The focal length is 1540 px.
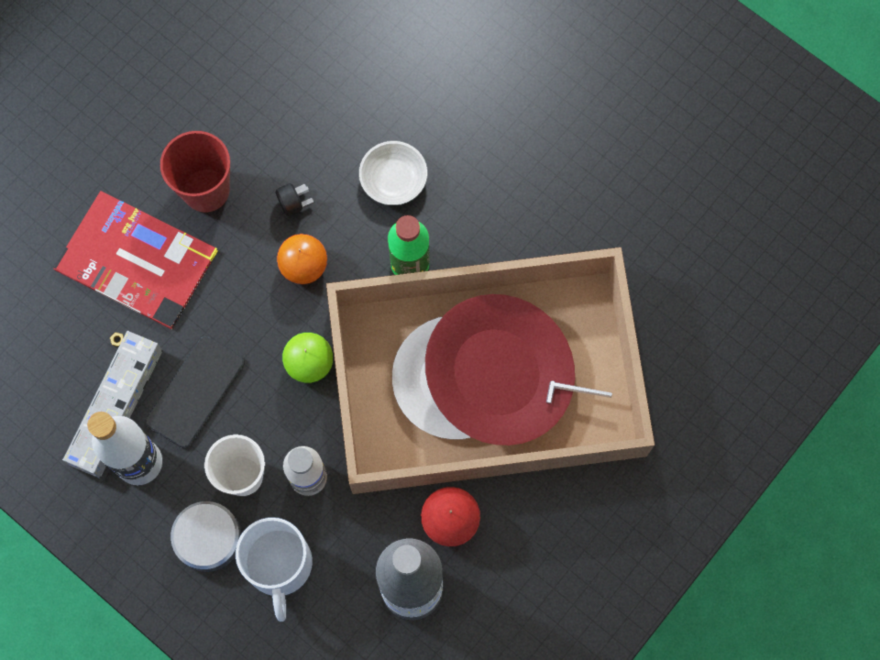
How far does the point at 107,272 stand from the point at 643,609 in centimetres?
82.2

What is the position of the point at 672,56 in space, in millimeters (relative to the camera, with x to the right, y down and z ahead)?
(321, -378, 2130)

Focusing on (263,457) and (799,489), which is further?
(799,489)

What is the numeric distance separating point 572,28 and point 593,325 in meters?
0.430

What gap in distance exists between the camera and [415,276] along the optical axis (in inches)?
77.42

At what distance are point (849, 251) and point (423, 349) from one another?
0.583 m

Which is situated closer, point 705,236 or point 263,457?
point 263,457

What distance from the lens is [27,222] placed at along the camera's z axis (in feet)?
6.782

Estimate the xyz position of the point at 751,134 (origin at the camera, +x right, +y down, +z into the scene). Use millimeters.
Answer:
(424, -267, 2099)

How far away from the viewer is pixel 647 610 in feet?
6.319

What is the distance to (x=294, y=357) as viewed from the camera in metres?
1.957

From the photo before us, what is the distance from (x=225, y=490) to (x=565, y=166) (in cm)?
63.4

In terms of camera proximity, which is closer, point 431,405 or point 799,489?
point 431,405

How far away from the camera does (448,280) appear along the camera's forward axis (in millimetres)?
1981

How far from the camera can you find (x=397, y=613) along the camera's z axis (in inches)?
74.18

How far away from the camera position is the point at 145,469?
1913mm

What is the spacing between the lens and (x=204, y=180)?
2.079 meters
